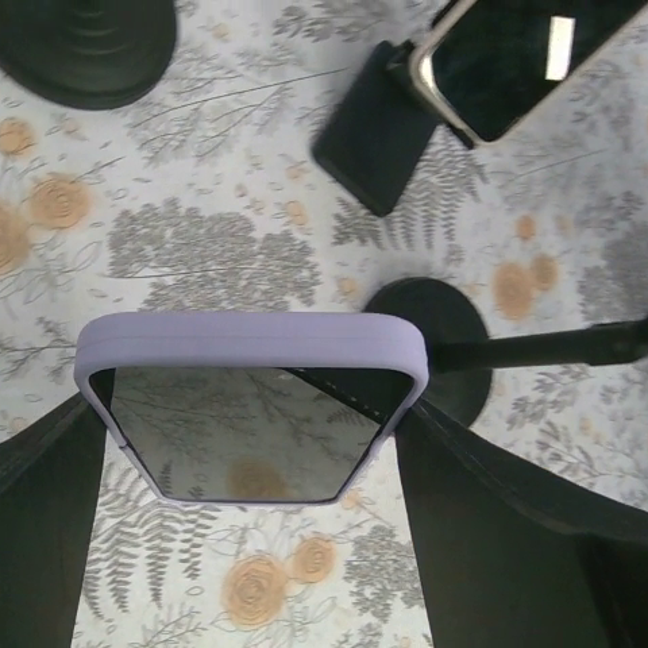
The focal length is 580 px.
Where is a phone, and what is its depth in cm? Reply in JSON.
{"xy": [250, 404], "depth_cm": 12.7}
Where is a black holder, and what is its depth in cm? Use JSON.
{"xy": [83, 50], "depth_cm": 30.2}
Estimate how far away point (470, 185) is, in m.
0.44
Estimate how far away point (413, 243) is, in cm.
40.7
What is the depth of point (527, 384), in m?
0.44
